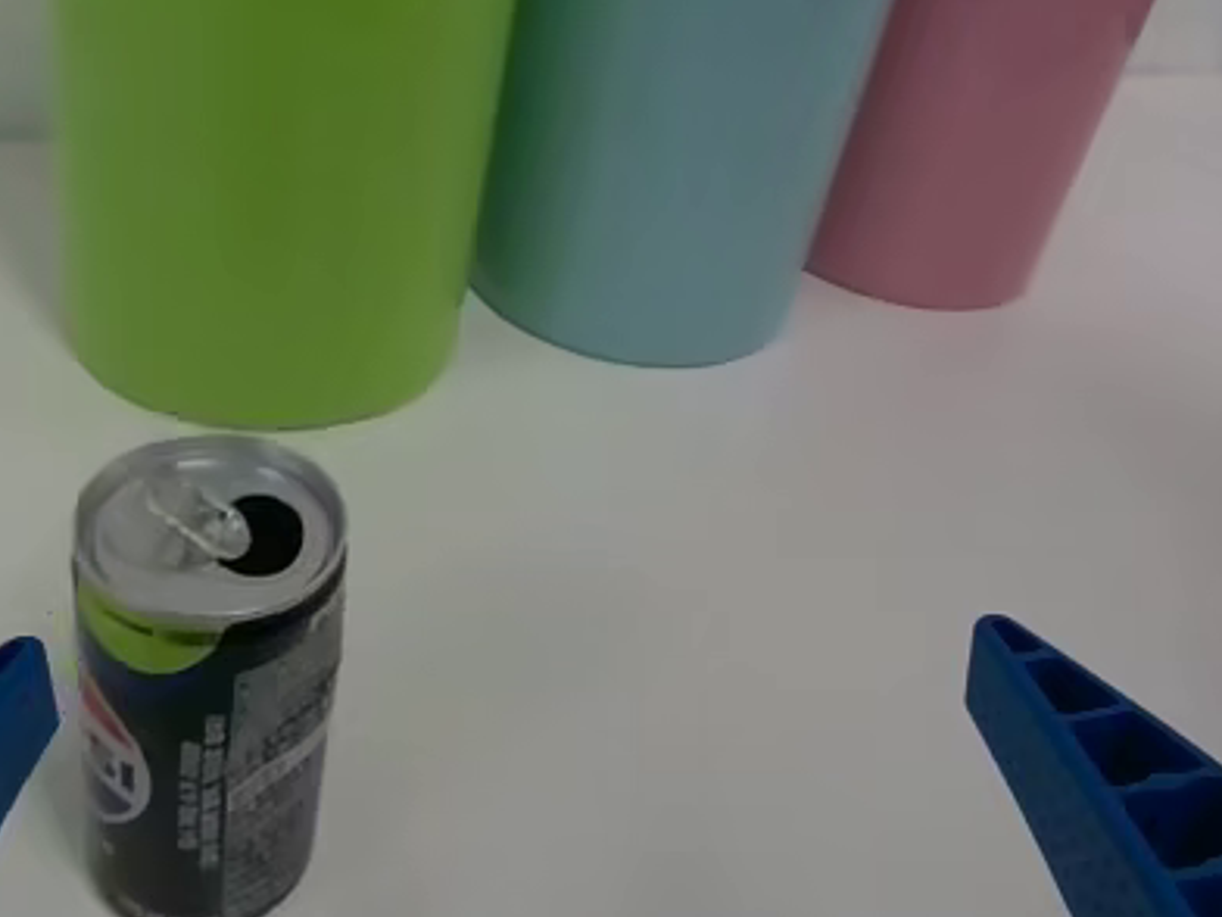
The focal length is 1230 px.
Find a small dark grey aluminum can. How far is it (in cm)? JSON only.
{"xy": [210, 687], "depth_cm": 22.6}
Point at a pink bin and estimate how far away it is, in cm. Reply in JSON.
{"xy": [1011, 48], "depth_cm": 50.6}
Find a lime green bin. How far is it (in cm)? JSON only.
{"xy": [282, 35], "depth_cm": 34.3}
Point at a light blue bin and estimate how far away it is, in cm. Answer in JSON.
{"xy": [696, 63], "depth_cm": 42.1}
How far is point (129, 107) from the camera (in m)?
0.36
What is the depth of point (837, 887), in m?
0.30
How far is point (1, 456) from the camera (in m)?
0.39
